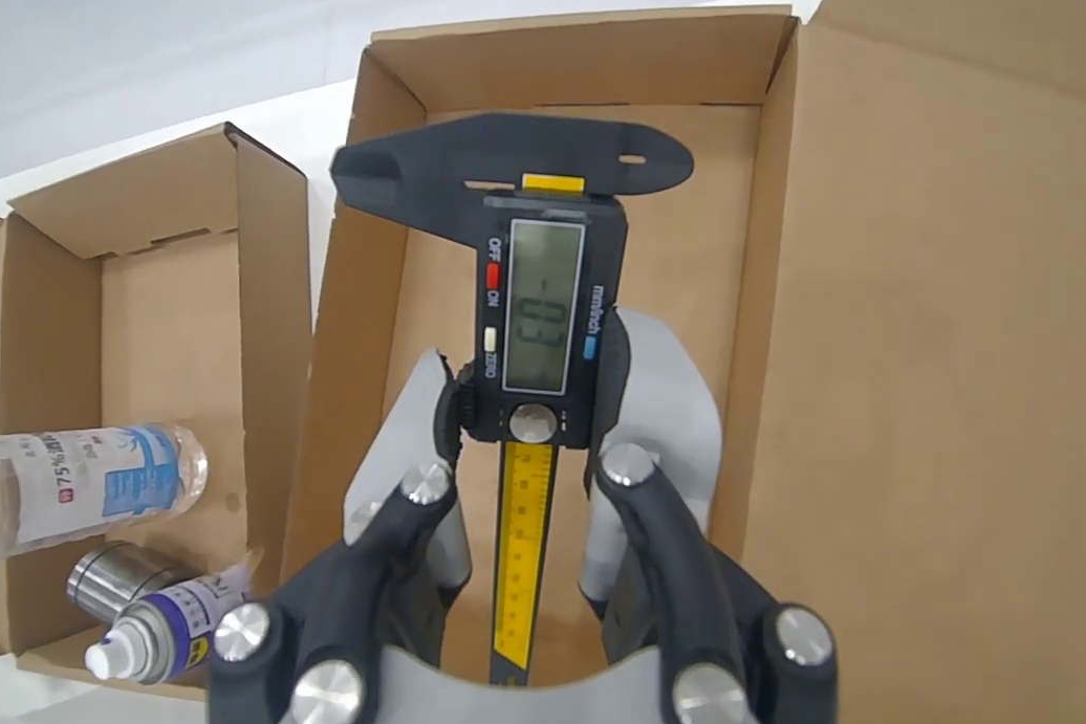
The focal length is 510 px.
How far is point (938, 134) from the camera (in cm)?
20.0
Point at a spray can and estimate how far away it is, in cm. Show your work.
Location: (159, 636)
Edges: (158, 591), (189, 670)
Size in pixels = √((189 - 158)² + (670 - 591)²) = 85 px
Actual size ≈ 4.2 cm
Distance from the camera = focal length · actual size / size in pixels = 510 · 4.2 / 85 = 25.2 cm
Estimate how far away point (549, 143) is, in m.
0.109
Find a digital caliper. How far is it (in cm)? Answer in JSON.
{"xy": [523, 190], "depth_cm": 11.0}
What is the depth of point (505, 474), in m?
0.131
